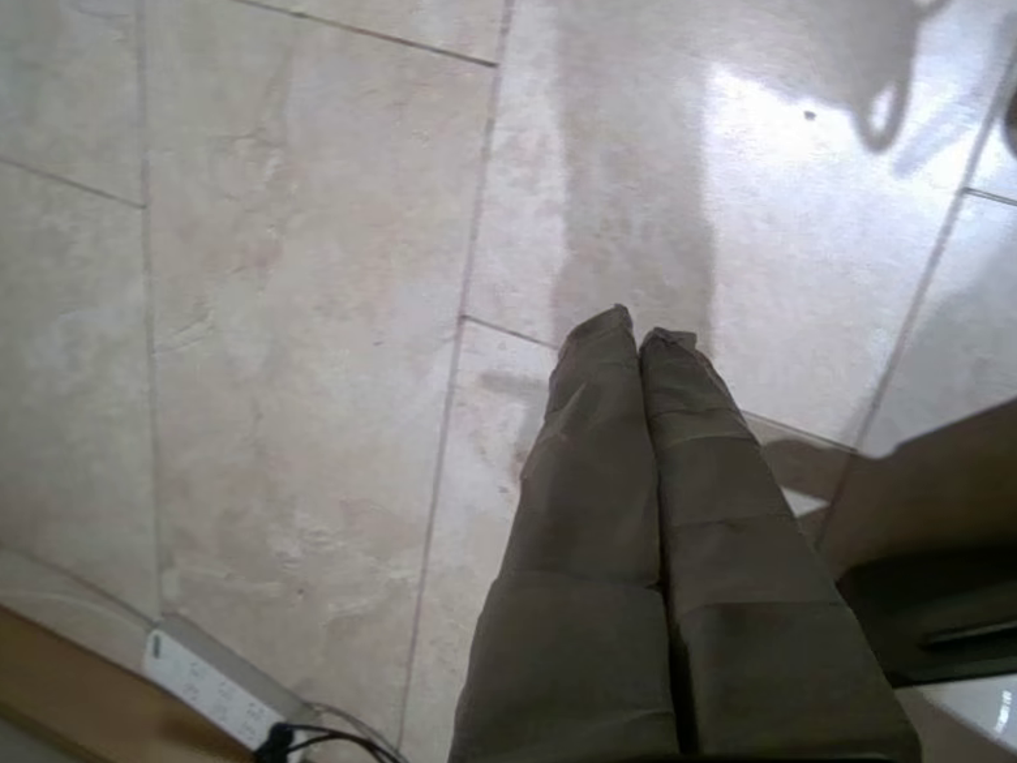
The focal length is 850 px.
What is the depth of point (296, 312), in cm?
79.9
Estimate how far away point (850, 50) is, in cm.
54.8
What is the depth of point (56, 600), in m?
1.138
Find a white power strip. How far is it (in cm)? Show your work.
Location: (189, 664)
Opposite edges: (147, 636), (274, 723)
Size in the image = sqrt((274 - 147)^2 + (723 - 636)^2) = 154 px
Physical size ≈ 19.4 cm
Depth = focal length * physical size / size in the image = 850 * 19.4 / 154 = 107.1 cm
